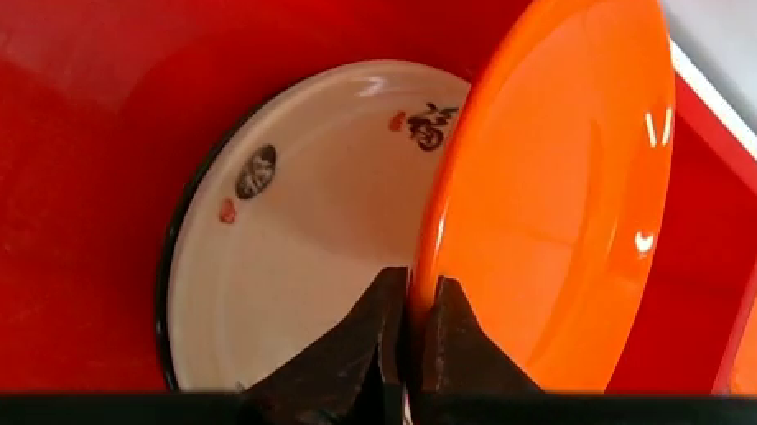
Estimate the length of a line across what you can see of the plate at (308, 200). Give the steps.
Real size ≈ 12.5 cm
Edges: (158, 328), (462, 81)
Size in the image = √((462 - 158)² + (328 - 81)²) = 392 px
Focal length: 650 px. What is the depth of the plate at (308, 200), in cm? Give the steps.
Depth = focal length · real size / size in the image = 650 · 12.5 / 392 = 20.7 cm
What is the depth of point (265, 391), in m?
0.081
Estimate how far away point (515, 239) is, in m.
0.186
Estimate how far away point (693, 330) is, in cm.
32.0
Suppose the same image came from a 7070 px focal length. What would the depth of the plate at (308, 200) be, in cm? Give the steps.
Depth = focal length · real size / size in the image = 7070 · 12.5 / 392 = 225.4 cm
